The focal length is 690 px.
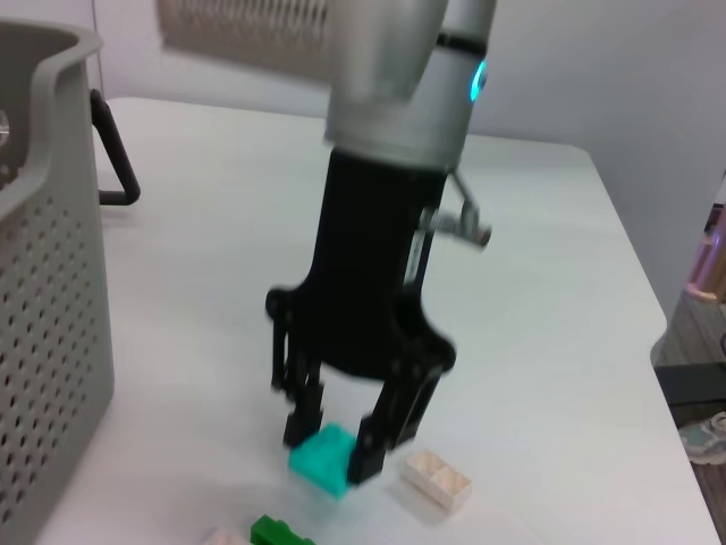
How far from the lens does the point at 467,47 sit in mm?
245

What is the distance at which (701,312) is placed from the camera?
1.881 meters

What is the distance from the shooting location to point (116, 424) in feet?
1.196

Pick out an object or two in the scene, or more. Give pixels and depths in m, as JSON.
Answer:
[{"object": "teal block", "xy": [320, 463], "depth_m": 0.317}]

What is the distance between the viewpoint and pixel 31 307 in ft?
0.888

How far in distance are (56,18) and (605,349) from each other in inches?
28.15

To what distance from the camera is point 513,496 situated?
343 millimetres

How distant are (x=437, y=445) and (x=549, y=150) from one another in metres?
0.517

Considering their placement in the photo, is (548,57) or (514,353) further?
(548,57)

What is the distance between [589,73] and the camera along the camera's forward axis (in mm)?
789

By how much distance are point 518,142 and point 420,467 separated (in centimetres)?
55.6

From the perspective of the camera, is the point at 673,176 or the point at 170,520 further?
the point at 673,176

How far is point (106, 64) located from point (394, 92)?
0.718m

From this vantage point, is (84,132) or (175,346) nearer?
(84,132)

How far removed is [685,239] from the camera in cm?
87.4

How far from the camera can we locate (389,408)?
27.8 cm

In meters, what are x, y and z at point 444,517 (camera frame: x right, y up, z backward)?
(0.042, -0.114, -0.328)

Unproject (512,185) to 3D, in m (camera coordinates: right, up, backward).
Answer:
(0.156, 0.092, -0.693)
